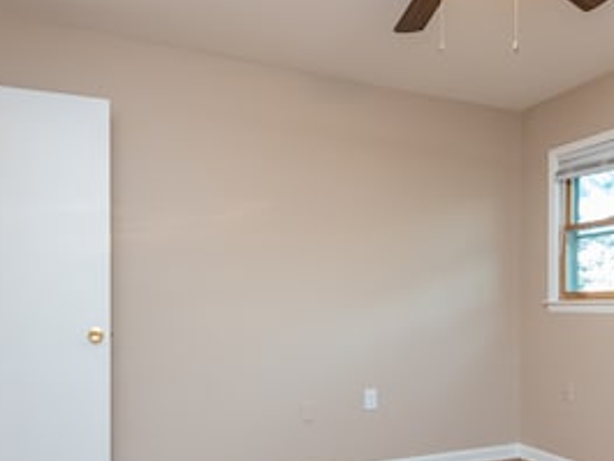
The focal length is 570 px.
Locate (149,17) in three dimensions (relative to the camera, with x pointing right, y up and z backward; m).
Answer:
(-0.72, 0.98, -3.07)

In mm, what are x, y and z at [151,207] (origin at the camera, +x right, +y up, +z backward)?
(-792, 83, -3197)

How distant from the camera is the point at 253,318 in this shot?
3301mm

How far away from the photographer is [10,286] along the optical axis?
274 centimetres

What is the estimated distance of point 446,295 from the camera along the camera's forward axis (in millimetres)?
3740

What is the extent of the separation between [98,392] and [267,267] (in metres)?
1.12

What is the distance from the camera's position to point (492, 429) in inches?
146

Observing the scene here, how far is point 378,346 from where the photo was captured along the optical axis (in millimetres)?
3529

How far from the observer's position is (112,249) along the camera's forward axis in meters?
3.11

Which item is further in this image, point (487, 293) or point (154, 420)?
point (487, 293)

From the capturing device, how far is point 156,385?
3.07 m

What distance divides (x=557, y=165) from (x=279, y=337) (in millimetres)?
2130

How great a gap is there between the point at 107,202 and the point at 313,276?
1198 millimetres

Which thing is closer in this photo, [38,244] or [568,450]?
[38,244]

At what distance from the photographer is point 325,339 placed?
342 cm

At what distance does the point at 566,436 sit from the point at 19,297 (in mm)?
3176

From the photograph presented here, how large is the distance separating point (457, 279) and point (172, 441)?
207cm

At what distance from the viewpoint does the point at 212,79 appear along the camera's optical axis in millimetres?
3405

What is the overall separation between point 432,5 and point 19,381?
2.36 m

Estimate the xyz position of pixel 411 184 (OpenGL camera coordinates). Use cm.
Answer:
(70, 27, -376)
